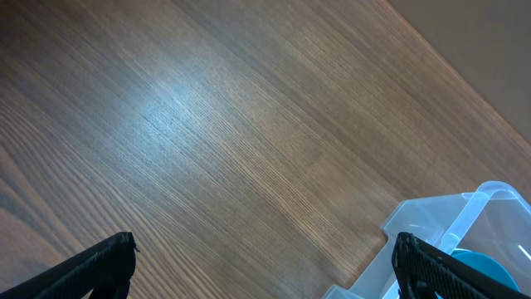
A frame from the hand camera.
Which way is the container at column 473, row 219 from the gripper, left or right?
right

Measured only along the gripper's pointing direction, how far away from the fingertips is the container at column 473, row 219? Give it in inches. Just the number.
5.1

